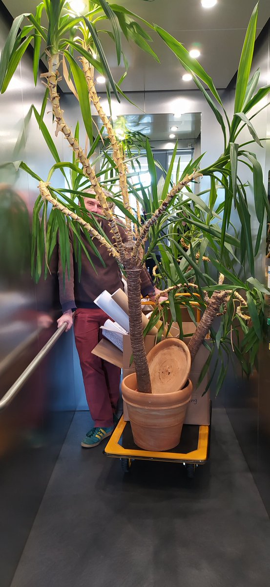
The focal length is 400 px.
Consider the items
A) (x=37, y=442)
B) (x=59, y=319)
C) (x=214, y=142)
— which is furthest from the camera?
(x=214, y=142)

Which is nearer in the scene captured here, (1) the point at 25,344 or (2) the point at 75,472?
(1) the point at 25,344

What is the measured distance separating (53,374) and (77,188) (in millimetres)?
1066

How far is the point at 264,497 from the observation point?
1881 mm

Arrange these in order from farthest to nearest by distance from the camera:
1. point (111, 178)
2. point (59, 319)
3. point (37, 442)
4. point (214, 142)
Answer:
point (214, 142) → point (59, 319) → point (37, 442) → point (111, 178)

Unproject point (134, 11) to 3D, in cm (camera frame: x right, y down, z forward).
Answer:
(0, -127, 183)

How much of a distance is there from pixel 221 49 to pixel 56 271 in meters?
1.56

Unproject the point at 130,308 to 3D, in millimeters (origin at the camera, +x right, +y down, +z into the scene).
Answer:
(-20, 62, 1638)

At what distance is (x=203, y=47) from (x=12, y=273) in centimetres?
162

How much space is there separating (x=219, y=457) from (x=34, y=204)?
171 cm

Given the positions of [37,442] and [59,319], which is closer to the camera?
[37,442]

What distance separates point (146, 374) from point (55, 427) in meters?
0.84

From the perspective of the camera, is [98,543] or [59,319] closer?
[98,543]

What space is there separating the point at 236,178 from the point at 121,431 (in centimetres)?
152

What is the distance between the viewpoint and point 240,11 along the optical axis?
5.97 feet

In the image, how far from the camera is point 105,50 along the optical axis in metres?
2.18

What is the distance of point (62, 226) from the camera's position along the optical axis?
171 centimetres

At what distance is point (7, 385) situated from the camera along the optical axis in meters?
1.50

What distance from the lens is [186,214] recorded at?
2.18m

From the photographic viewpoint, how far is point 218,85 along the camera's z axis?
271 cm

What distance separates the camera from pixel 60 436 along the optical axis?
8.02ft

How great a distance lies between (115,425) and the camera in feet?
8.71

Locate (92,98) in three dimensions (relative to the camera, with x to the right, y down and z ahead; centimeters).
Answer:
(-14, -66, 136)
